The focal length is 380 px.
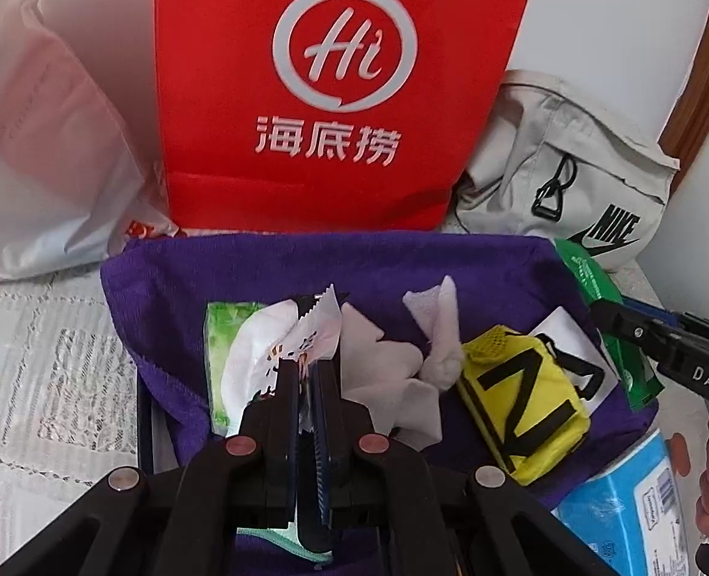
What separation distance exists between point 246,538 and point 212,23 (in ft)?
0.897

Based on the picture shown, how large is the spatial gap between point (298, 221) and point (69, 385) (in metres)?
0.201

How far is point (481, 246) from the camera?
0.303m

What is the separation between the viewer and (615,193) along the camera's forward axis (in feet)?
1.003

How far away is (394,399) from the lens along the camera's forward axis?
0.163m

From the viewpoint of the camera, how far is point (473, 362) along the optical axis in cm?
23.6

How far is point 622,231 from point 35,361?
54.0 centimetres

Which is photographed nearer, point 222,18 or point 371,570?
point 371,570

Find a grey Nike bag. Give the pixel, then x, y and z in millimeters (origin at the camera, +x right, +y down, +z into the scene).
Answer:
(572, 194), at (207, -84, 301)

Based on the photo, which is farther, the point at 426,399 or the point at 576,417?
the point at 576,417

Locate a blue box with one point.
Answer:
[626,517]

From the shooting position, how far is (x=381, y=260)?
275 mm

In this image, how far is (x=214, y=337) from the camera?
18.9 cm

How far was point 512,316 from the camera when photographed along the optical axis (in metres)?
0.300

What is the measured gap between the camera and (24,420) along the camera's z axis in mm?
145

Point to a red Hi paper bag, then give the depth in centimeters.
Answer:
[340, 54], 18.6 centimeters

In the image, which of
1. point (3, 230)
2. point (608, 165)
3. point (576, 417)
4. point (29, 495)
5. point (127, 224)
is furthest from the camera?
point (608, 165)

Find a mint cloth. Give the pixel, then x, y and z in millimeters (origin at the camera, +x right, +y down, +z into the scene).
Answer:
(284, 540), at (-29, 121, 147)

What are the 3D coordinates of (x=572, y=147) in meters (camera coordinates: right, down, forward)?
(0.198, -0.120, 0.277)

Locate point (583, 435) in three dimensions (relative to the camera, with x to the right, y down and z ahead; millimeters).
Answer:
(154, 96, 200)

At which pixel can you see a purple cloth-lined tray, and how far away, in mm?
[187,279], 214 mm

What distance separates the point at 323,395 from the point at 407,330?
0.172m
